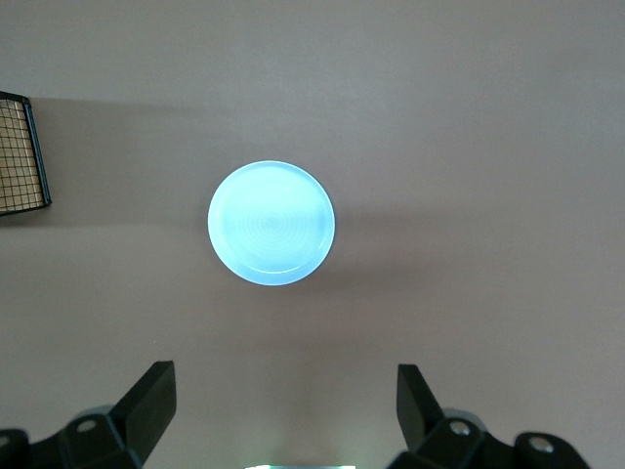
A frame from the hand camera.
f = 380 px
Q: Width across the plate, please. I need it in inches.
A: Approximately 7.3 in.
